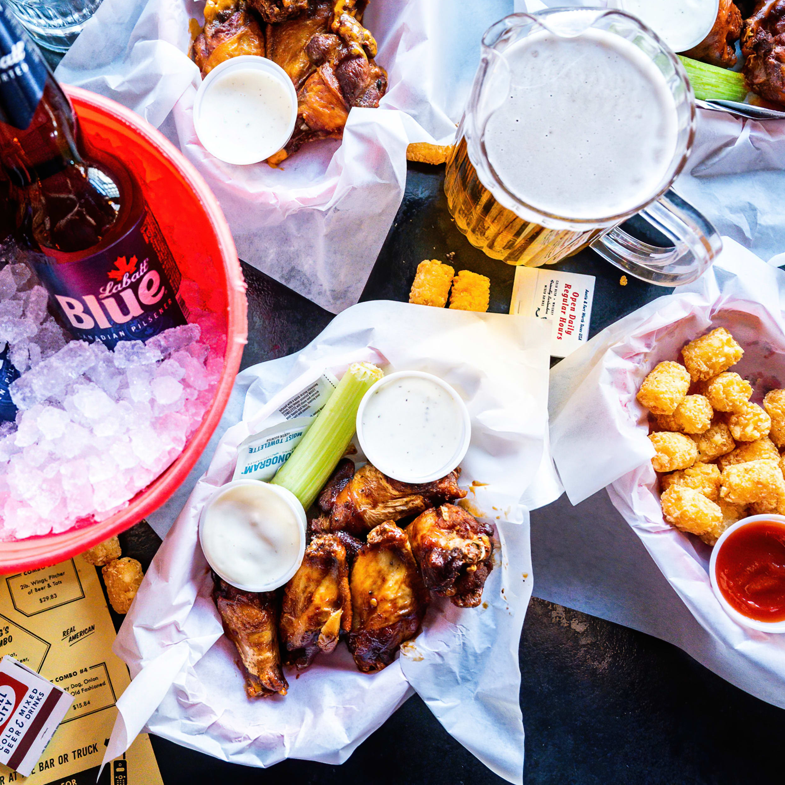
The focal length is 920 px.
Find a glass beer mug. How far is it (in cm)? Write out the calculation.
Location: (579, 146)
Edge pixels: (511, 16), (646, 281)
Size in pixels = sqrt((646 - 511)**2 + (281 - 16)**2) = 297 px
Physical size ~ 14.1 cm
Depth = focal length * physical size / size in pixels = 920 * 14.1 / 297 = 43.7 cm
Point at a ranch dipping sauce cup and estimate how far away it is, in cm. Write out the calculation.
Location: (414, 427)
Edge pixels: (363, 397), (463, 456)
Size in pixels = sqrt((463 - 363)**2 + (456 - 397)**2) = 116 px
Physical size ~ 6.1 cm
Depth = focal length * physical size / size in pixels = 920 * 6.1 / 116 = 48.4 cm
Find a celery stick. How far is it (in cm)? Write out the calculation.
Location: (327, 435)
Edge pixels: (293, 494), (369, 364)
Size in pixels = sqrt((369 - 293)**2 + (494 - 364)**2) = 151 px
Physical size ~ 8.1 cm
Depth = focal length * physical size / size in pixels = 920 * 8.1 / 151 = 49.4 cm
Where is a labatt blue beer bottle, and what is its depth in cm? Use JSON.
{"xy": [57, 174], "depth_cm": 35.6}
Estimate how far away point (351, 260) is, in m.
0.509
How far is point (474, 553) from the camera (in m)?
0.442
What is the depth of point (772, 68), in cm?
50.0
